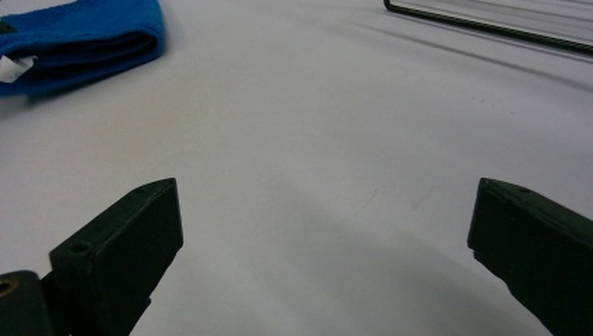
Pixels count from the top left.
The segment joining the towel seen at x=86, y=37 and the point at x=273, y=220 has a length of 9 inches.
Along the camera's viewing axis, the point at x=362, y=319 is 5 inches out.
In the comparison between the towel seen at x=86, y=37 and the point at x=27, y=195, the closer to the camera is the point at x=27, y=195.
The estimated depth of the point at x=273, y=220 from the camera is 6 inches.
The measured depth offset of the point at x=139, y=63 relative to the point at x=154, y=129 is 2 inches.
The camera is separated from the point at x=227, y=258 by 6 inches.
